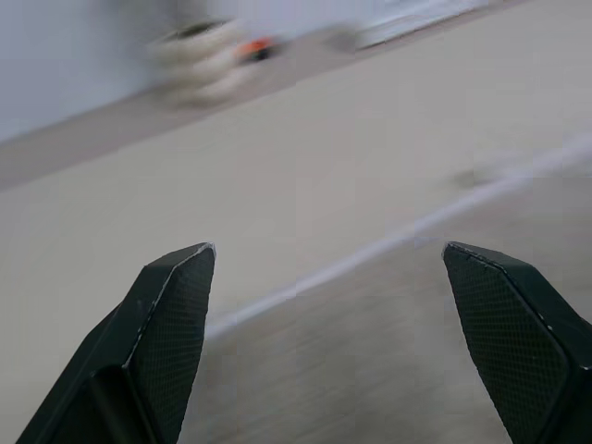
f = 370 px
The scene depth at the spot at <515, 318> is 0.07 m.
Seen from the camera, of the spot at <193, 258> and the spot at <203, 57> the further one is the spot at <203, 57>.
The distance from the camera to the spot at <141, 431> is 0.06 m.
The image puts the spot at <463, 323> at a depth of 0.09 m.
